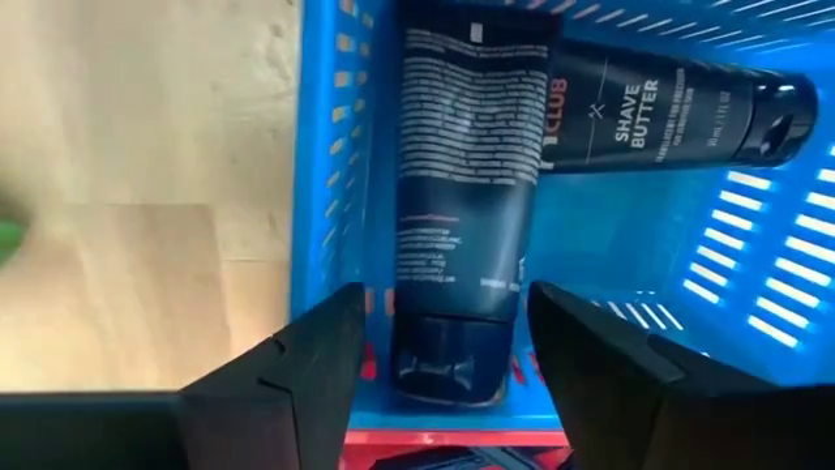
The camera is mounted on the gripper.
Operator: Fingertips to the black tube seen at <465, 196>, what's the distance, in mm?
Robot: The black tube seen at <465, 196> is 30 mm away.
